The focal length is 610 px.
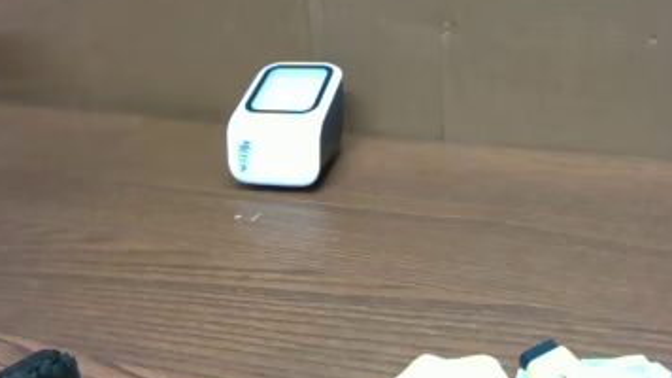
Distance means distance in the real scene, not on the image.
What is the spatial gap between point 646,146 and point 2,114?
2.607 ft

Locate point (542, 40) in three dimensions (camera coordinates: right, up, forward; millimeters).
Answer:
(195, 140, 559)

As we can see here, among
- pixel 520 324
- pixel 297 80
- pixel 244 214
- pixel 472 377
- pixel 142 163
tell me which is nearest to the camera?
pixel 472 377

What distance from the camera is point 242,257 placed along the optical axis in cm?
48.2

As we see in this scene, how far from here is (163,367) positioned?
38.0cm

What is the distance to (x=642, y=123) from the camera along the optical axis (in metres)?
0.554

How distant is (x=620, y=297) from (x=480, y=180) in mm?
191

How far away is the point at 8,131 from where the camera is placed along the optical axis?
78.7 cm

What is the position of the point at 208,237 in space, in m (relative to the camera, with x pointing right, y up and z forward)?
(-0.103, -0.039, 0.513)

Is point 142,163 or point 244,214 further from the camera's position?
point 142,163

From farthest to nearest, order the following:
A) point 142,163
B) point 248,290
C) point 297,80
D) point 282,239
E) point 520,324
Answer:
point 142,163, point 297,80, point 282,239, point 248,290, point 520,324

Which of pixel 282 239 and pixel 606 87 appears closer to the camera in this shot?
pixel 282 239

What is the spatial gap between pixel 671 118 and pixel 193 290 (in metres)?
0.442

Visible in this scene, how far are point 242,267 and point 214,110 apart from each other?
34.1 cm

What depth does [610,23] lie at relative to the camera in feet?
1.729

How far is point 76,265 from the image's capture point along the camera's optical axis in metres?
0.491

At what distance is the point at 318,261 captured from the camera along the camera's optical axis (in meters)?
0.468

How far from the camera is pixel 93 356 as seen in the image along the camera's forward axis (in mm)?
395

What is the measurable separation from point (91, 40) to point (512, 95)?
1.766 feet

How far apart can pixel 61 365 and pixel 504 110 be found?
0.562 m

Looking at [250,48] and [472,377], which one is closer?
[472,377]

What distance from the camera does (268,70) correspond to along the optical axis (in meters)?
0.614

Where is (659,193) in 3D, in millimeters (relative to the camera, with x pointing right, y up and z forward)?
(282, -4, 513)
